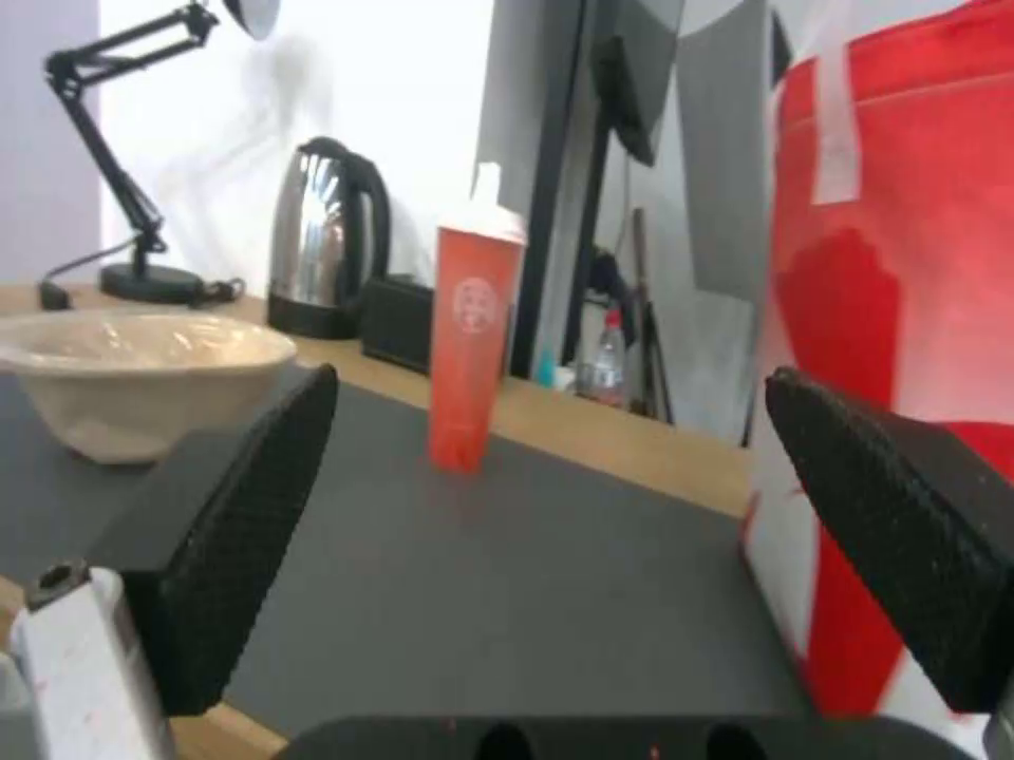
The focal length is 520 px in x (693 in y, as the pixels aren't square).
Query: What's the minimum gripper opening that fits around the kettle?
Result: The kettle is approximately 19.1 centimeters in width.
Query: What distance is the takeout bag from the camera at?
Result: The depth of the takeout bag is 23.4 centimeters.
